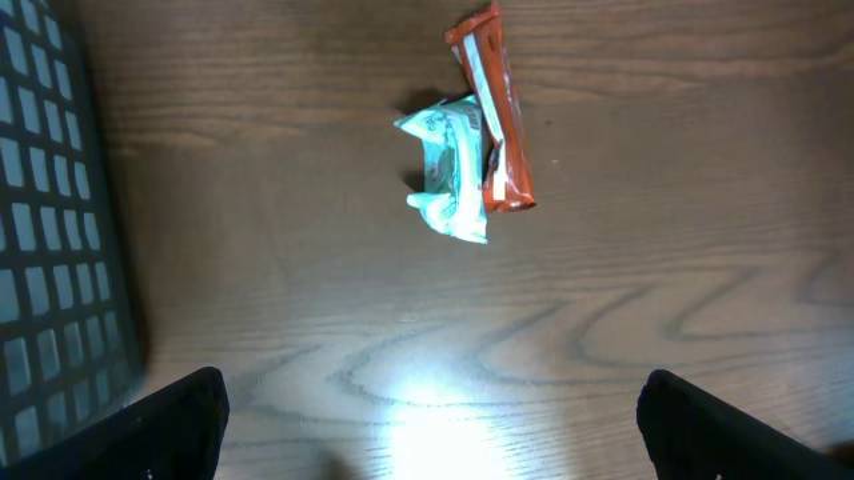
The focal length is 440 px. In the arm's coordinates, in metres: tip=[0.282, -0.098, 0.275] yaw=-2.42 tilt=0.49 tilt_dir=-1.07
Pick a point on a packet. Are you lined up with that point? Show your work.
Packet: pixel (446, 124)
Spot straight below the gripper: (389, 287)
Error right in the image ≈ 0.041 m
Error up in the image ≈ 0.131 m
Image right, in the arm's axes = (cos(yaw), sin(yaw)) = (cos(-2.42), sin(-2.42)) = (-0.751, -0.661)
Image up, in the arm's axes = (-sin(yaw), cos(yaw)) = (0.661, -0.751)
Move = error right × image right + error up × image up = 0.041 × (-0.751, -0.661) + 0.131 × (0.661, -0.751) = (0.056, -0.125) m
Goal = tip + move = (0.282, -0.098) + (0.056, -0.125) = (0.338, -0.223) m
Length of the move = √(0.056² + (-0.125)²) = 0.137 m
Lined up (within 0.02 m)? 0.137 ≥ 0.02, so no
